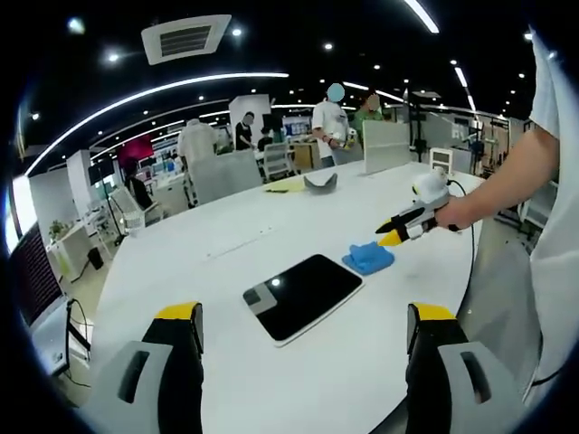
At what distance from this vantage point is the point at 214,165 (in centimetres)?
110.0

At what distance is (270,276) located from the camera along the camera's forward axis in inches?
17.92

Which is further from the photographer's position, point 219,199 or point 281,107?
point 281,107

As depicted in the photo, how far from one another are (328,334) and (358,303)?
0.304 ft

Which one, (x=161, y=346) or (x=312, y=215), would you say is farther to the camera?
(x=312, y=215)

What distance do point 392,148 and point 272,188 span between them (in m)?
0.977

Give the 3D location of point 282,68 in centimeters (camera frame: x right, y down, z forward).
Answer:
(-44.8, -370.9, 353.1)

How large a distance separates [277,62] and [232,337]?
4.841 meters

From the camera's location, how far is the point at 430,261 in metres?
0.414

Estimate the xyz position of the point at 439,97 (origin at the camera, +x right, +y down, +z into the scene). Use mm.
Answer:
(4183, -3781, 3740)

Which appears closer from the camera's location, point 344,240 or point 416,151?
point 344,240

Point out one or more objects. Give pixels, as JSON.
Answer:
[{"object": "mirror", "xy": [303, 296]}]

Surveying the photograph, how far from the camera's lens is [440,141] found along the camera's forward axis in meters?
4.260

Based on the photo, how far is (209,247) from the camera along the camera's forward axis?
600mm

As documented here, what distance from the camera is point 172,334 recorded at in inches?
2.52

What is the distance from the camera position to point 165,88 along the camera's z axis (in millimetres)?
2354

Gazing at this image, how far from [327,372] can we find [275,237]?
447mm

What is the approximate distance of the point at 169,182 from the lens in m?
2.317
